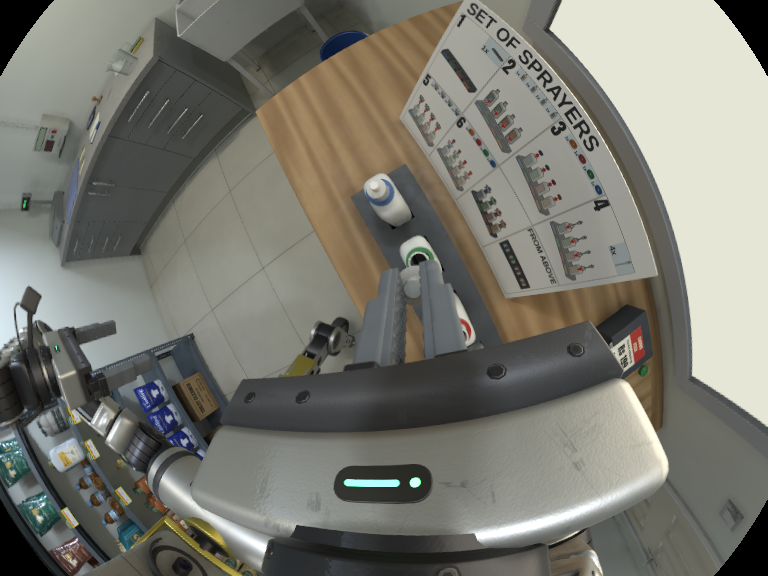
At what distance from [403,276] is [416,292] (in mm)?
18

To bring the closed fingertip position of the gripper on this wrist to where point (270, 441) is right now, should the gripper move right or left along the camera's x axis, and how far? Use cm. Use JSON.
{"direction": "left", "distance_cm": 4.5}

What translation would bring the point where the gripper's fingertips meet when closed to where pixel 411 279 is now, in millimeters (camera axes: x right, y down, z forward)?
(-1, 0, -6)

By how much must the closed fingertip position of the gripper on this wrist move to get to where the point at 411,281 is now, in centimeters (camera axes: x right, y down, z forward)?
(-0.1, 0.1, -0.7)

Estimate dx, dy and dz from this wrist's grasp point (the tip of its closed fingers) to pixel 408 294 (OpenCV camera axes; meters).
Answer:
(-0.003, 0.009, -0.006)

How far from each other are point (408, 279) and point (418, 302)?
0.020 metres

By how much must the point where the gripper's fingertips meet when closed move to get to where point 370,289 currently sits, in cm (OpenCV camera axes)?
(-4.4, 0.8, 37.6)

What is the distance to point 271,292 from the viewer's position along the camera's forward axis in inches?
59.35

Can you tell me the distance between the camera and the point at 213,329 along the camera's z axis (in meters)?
1.662

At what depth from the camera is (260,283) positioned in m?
1.516

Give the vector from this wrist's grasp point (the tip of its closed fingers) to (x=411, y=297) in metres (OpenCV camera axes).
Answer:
(-0.001, 0.010, -0.006)

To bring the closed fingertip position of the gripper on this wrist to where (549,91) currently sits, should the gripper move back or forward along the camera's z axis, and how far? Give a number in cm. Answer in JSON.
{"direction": "forward", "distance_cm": 4.8}

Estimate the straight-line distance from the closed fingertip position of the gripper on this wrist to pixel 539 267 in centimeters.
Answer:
31.0

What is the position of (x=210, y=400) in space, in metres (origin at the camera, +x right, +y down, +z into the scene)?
(-1.369, 0.888, 1.641)

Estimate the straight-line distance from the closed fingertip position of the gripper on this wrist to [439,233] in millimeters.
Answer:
324

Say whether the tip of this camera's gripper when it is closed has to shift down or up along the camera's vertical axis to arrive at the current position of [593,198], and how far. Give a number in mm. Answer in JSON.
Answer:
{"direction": "up", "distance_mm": 100}

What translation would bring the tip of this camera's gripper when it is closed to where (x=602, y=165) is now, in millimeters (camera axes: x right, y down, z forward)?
(223, -130, 46)

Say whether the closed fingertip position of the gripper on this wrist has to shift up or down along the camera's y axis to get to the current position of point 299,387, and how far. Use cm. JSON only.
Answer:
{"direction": "down", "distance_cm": 3.3}

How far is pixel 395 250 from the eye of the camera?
1.547 feet
